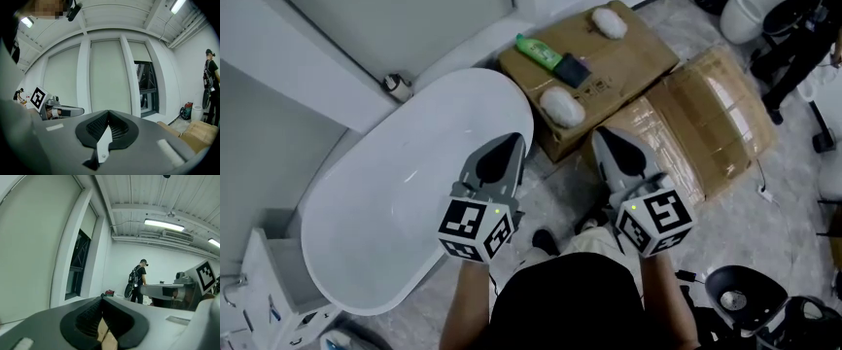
Tell me the distance from the viewpoint to the point at 61,227.
0.80 metres.
If I'm looking through this camera, how far away is the point at 75,207?
0.89 metres.
How far back from the lens is the point at 46,292?
0.67 metres.
Which is further off, the point at 152,270 or the point at 123,222?
The point at 152,270.
